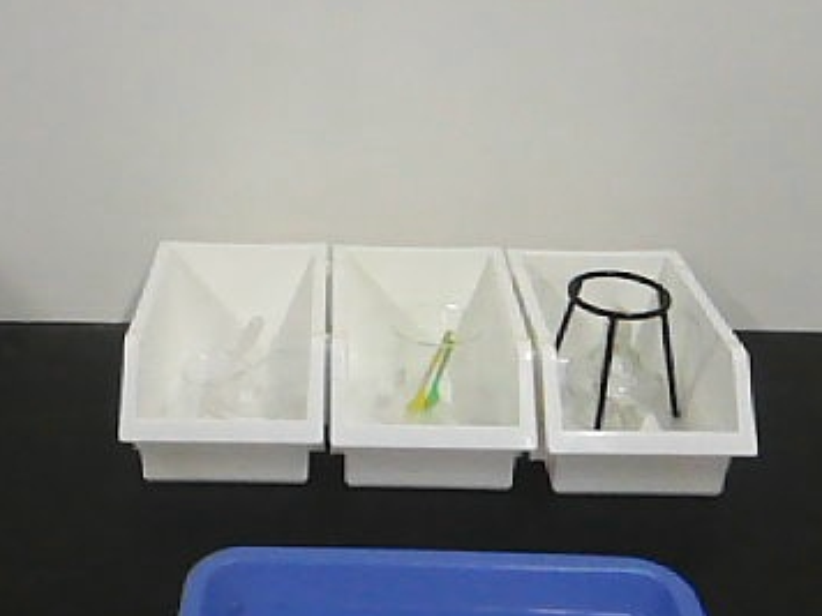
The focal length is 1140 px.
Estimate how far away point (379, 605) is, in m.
0.773
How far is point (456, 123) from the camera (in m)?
1.065
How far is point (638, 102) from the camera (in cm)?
105.2
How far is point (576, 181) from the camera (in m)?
1.083
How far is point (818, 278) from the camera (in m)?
1.137
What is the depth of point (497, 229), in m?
1.105
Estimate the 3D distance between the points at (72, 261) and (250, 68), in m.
0.266
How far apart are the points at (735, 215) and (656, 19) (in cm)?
21.5
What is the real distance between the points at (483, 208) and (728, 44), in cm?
26.6
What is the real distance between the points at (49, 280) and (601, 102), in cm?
56.3
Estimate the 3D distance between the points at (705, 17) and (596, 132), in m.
0.139
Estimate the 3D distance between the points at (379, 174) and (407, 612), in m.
0.460
